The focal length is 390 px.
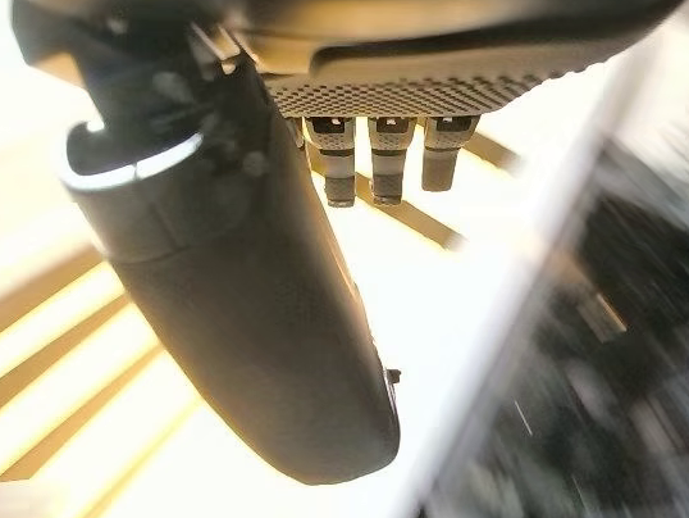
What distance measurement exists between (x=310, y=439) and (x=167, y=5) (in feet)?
0.251

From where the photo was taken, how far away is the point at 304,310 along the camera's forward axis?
0.217 feet

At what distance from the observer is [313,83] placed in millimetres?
69

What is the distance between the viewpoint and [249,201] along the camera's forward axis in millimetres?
56

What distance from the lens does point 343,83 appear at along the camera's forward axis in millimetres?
70

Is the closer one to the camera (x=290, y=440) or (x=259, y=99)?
(x=259, y=99)

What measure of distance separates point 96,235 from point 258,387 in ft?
0.123

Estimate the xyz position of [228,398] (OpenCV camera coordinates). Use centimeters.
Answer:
(-2.3, 2.7, 7.5)

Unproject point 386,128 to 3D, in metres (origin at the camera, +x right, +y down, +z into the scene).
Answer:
(0.016, -0.049, 0.147)

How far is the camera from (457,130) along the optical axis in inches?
5.27

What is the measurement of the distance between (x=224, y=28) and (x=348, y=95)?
32mm

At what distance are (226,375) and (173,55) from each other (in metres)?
0.051

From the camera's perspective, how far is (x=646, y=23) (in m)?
0.052

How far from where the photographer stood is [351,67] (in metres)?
0.062

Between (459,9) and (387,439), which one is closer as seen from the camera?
(459,9)

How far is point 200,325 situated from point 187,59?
3.9 centimetres

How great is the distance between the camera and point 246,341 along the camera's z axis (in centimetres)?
6.6

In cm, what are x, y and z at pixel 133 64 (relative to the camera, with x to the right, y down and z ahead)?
(-2.5, -2.3, 4.8)

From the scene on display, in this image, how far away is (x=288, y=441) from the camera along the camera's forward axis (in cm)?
8.2

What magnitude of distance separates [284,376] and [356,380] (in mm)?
16
